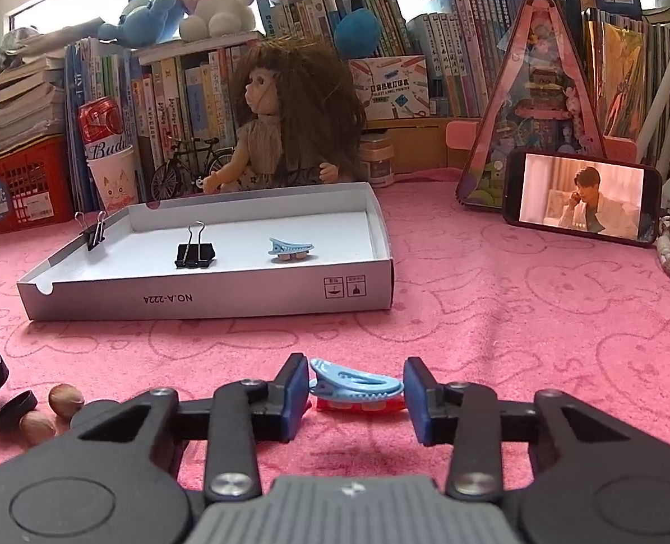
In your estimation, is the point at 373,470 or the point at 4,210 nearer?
the point at 373,470

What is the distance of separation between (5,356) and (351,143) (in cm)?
45.5

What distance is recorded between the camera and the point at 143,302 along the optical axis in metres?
0.28

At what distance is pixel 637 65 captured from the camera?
19.60 inches

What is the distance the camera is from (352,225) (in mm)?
433

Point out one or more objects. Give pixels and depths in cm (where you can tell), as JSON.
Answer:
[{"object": "light blue clip", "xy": [357, 381], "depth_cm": 15.3}, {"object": "black ring", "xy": [15, 406]}, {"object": "phone", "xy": [582, 199], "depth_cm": 36.3}, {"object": "white box lid", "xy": [203, 300], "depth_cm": 27.4}]

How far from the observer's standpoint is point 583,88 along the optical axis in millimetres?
344

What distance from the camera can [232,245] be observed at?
16.05 inches

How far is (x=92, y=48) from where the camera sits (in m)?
0.54

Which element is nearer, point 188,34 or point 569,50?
point 569,50

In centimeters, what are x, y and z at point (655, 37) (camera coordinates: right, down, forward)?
(54.9, -40.6, 47.5)

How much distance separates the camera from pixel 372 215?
0.40 m

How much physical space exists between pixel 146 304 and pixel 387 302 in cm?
16.9

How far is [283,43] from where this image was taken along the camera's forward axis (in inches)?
19.04

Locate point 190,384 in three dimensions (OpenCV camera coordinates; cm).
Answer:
(-8.1, 6.3, 21.9)

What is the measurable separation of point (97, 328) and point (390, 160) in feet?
1.46

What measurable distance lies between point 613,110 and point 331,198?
49.1 cm

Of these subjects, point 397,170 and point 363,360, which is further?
point 397,170
